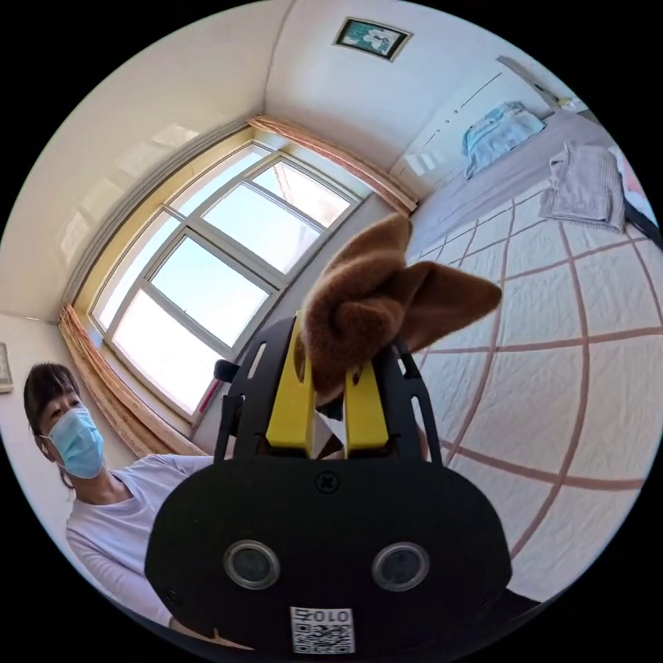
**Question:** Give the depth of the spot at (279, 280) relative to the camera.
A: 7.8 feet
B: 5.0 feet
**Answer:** B

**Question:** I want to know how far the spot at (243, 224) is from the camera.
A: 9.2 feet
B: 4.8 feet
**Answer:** B

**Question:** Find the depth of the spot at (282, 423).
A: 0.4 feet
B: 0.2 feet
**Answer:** B

